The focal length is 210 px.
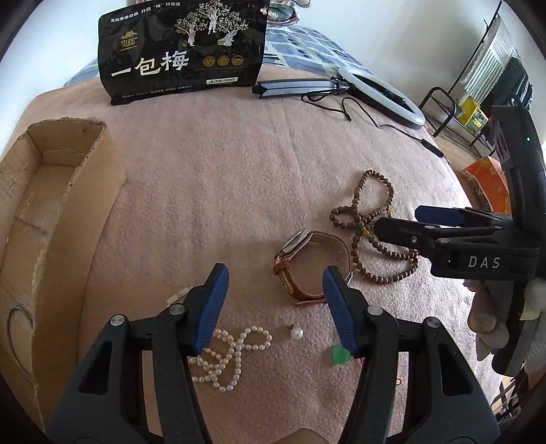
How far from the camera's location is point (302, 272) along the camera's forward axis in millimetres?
158

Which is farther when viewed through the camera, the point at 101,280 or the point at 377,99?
the point at 377,99

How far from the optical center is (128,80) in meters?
0.190

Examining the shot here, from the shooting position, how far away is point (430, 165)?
1.013 feet

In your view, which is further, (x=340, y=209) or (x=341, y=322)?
(x=340, y=209)

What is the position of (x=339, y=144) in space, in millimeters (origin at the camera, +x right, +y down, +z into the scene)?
(85, -92, 255)

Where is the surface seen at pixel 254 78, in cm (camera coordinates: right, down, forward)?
(-2.9, -20.9, 27.3)

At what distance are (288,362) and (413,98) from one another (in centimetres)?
229.2

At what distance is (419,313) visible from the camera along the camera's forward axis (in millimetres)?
158

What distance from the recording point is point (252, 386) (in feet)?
0.351

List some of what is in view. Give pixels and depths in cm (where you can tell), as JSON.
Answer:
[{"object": "cardboard box", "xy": [51, 211]}, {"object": "pink blanket", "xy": [221, 191], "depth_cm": 17.8}, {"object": "brown-strapped watch", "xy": [307, 263], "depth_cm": 16.3}, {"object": "green pendant", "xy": [341, 355], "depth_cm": 12.9}, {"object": "single pearl earring", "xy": [297, 333], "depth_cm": 12.9}, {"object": "ring light", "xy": [382, 92]}]

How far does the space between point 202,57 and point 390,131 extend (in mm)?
335

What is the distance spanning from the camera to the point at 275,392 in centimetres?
10.7

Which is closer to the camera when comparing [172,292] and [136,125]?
[172,292]

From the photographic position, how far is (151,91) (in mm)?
222

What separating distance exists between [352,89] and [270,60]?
0.684 feet

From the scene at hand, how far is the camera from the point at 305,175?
8.28 inches

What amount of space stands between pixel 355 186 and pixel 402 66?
1.881m
